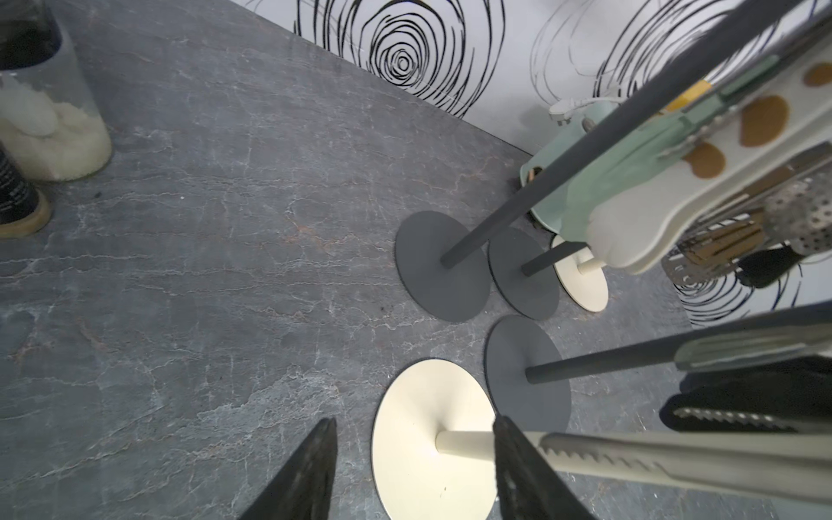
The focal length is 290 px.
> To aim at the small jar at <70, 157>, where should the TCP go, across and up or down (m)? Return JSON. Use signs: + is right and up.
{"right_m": -0.241, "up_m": 0.058}
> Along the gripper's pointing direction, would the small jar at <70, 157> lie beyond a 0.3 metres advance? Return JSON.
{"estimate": false}
